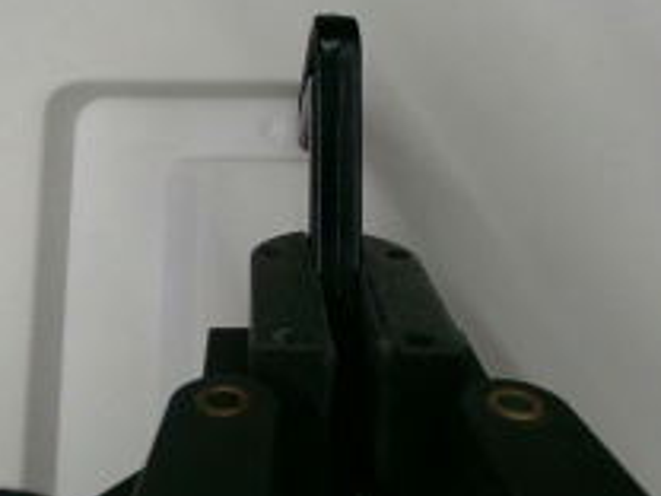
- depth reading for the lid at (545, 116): 144 millimetres.
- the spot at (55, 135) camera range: 134 millimetres.
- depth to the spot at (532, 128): 143 millimetres.
